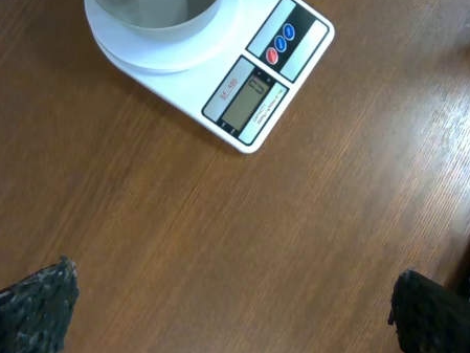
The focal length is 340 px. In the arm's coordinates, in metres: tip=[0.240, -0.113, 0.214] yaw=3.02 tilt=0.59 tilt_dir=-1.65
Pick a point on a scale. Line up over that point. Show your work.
Scale: pixel (229, 74)
Where the gripper would land: (245, 235)
Gap right in the picture ≈ -0.015 m
Gap up in the picture ≈ 0.146 m
Picture right, in the arm's axes = (cos(yaw), sin(yaw)) = (cos(3.02), sin(3.02)) = (-0.993, 0.121)
Picture up, in the arm's axes = (-sin(yaw), cos(yaw)) = (-0.121, -0.993)
Move = gap right × picture right + gap up × picture up = -0.015 × (-0.993, 0.121) + 0.146 × (-0.121, -0.993) = (-0.003, -0.147) m
Target = tip + move = (0.240, -0.113) + (-0.003, -0.147) = (0.237, -0.260) m
Distance to move = √((-0.003)² + (-0.147)²) = 0.147 m
Lined up before moving (within 0.02 m)? 0.147 ≥ 0.02, so no
